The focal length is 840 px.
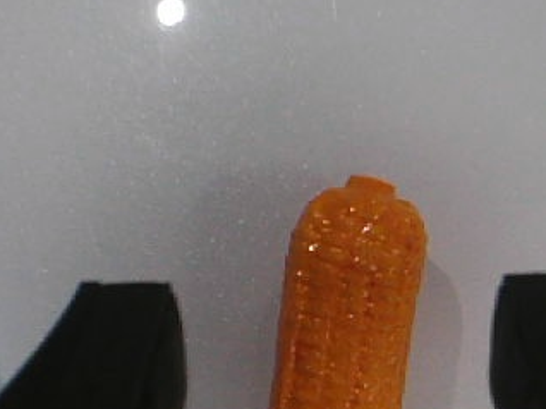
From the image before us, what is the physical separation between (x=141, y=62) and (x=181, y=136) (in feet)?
0.124

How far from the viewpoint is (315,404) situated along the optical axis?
0.876 feet

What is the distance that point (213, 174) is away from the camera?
0.334m

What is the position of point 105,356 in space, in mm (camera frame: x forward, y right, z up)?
(100, -19, -17)

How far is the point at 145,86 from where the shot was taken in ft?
1.140

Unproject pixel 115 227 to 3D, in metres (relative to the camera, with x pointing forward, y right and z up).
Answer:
(0.334, -0.061, -0.009)

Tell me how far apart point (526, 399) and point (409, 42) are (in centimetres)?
25.4

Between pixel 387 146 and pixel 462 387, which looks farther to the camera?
pixel 387 146

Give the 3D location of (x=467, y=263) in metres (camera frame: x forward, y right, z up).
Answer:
(0.313, 0.072, -0.022)

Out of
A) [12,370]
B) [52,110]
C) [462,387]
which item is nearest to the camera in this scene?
[462,387]

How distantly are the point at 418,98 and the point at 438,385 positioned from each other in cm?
10.8

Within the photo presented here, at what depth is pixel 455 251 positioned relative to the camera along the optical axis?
315mm

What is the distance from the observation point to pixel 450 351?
0.307 m

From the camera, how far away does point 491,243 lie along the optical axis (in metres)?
0.314

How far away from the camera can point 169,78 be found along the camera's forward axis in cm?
34.7

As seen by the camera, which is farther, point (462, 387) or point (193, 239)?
point (193, 239)

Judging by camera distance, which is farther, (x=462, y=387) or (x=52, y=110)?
(x=52, y=110)

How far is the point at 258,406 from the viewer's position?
31.2 cm

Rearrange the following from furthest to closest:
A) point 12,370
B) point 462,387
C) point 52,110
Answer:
point 52,110 → point 12,370 → point 462,387

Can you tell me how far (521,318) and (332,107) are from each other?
236 millimetres

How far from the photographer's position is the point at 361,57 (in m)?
0.338

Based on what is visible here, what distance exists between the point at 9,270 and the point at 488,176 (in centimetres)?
18.6

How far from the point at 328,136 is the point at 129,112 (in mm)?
82
